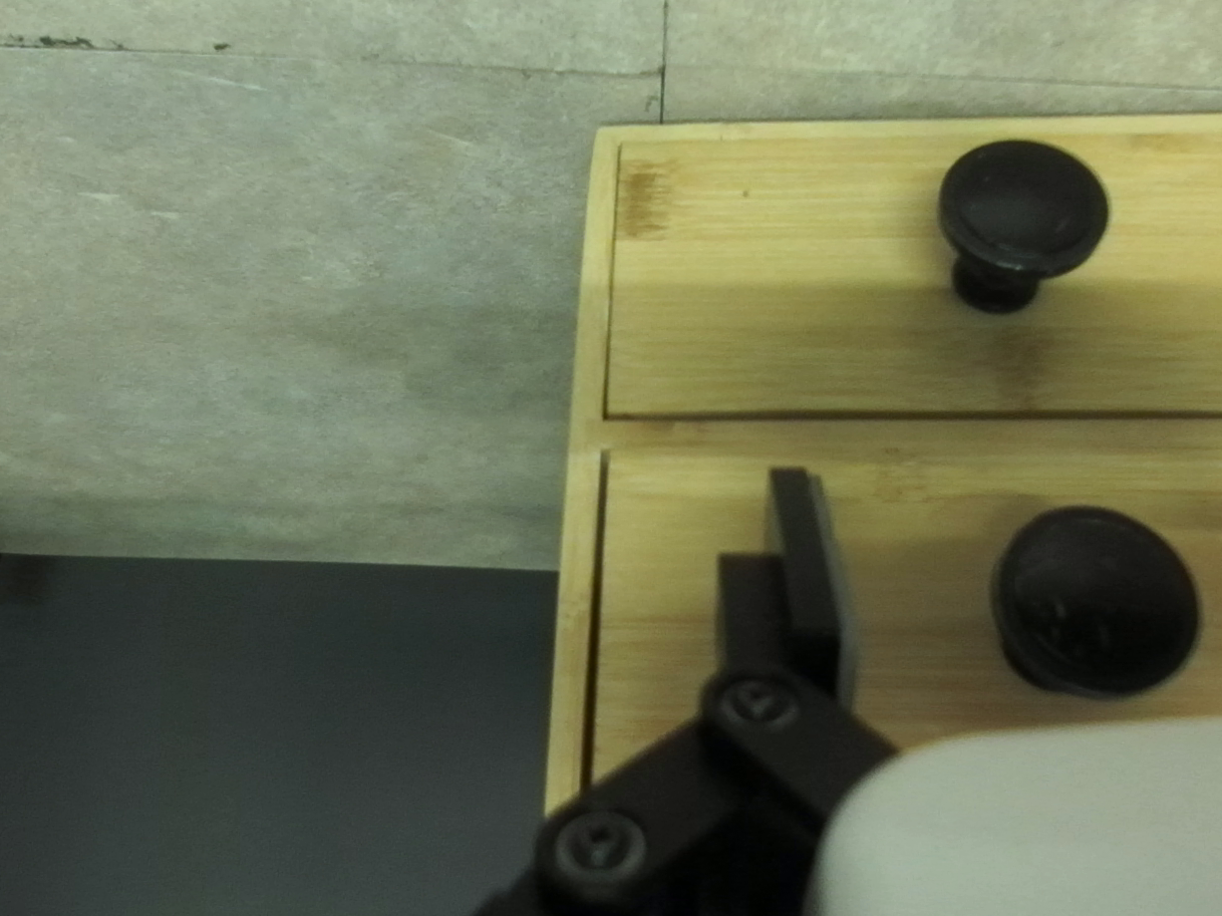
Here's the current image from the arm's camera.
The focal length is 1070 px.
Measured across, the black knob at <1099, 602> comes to 3.0 centimetres.
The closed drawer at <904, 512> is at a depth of 19.7 centimetres.
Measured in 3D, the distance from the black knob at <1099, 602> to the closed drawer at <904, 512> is 4.1 centimetres.
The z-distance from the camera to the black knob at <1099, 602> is 16.6 centimetres.
